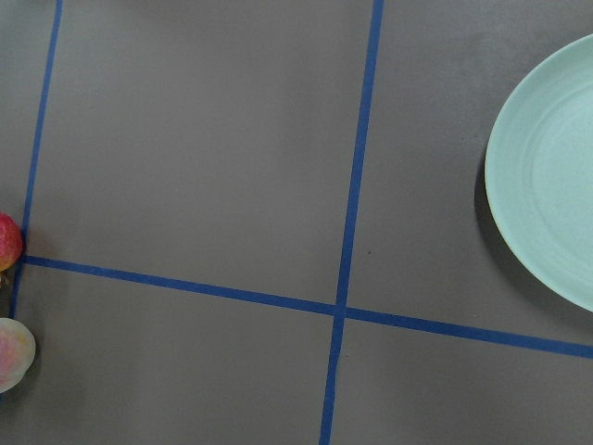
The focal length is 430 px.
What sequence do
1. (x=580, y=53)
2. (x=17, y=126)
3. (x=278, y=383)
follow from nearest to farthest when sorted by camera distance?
(x=580, y=53), (x=278, y=383), (x=17, y=126)

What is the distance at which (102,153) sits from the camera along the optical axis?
19.60 inches

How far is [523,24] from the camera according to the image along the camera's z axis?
37.6 centimetres

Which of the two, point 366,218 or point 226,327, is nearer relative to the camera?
point 366,218

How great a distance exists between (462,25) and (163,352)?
0.437m

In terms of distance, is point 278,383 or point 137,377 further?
point 137,377

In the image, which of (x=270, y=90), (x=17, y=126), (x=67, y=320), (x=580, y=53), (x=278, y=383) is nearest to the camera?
(x=580, y=53)

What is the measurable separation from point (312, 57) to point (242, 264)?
0.222 metres

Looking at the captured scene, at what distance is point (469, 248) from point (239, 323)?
9.02 inches

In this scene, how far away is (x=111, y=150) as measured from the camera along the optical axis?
494mm

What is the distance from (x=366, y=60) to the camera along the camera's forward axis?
1.365 feet

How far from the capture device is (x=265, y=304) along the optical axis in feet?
1.388

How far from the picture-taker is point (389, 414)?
380 mm

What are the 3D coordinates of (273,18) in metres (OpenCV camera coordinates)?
(-0.024, -0.214, 0.450)

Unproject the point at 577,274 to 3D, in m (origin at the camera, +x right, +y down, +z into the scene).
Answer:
(0.221, 0.042, 0.335)

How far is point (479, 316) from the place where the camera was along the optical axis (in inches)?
14.37

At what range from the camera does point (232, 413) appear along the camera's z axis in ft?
1.387

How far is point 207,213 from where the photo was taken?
451 millimetres

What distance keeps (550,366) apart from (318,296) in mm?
202

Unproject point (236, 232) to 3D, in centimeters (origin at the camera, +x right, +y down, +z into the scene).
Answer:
(-6.2, 1.2, 43.9)

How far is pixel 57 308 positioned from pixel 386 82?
441 mm

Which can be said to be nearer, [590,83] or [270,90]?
[590,83]

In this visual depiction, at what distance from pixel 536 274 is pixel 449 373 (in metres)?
0.112
